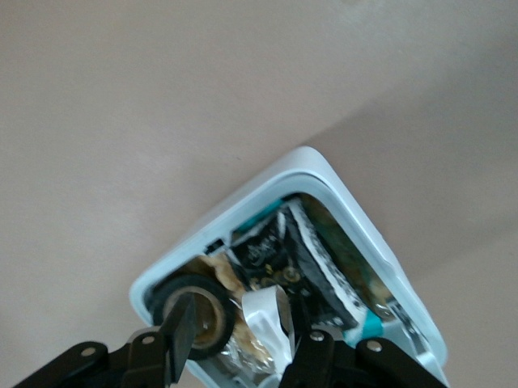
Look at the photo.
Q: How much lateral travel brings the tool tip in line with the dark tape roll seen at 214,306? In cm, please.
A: Looks like 1.7 cm left.
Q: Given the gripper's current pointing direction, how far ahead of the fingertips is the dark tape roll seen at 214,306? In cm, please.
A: Around 2.3 cm to go.
